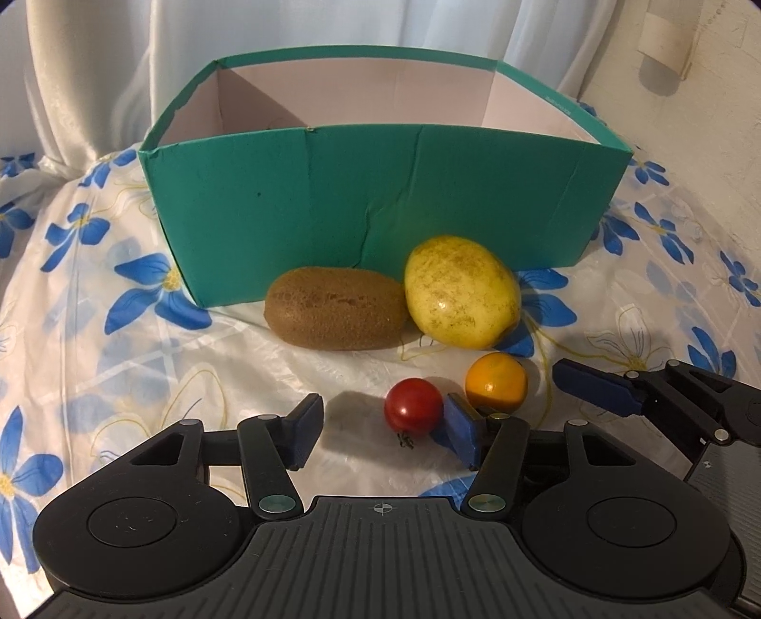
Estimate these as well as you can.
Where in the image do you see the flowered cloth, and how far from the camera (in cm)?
(143, 362), 17.1 cm

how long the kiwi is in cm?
7.3

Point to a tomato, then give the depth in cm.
(413, 405), 15.4 cm

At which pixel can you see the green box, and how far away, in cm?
(381, 210), 17.3 cm

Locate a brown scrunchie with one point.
not in frame

